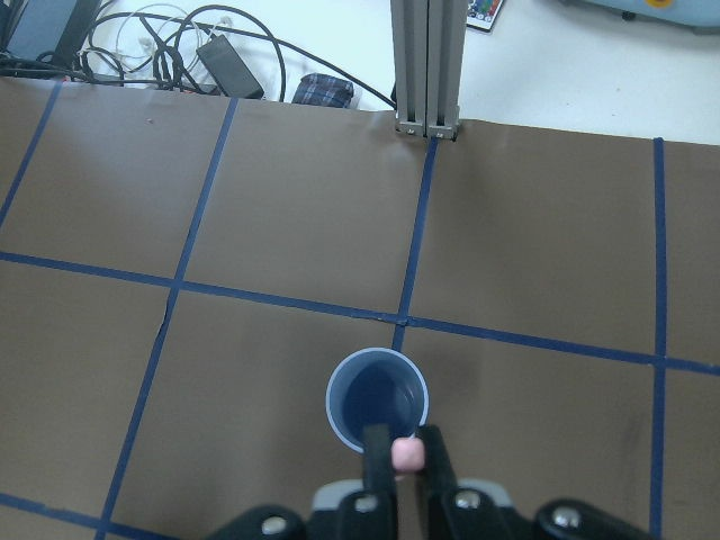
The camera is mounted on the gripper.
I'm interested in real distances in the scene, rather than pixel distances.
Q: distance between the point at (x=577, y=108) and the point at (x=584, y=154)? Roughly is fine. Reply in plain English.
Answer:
Approximately 12 centimeters.
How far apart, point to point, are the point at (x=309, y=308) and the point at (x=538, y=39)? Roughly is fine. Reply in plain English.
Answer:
Close to 46 centimeters.
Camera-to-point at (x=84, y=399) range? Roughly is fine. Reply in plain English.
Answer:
About 53 centimeters.
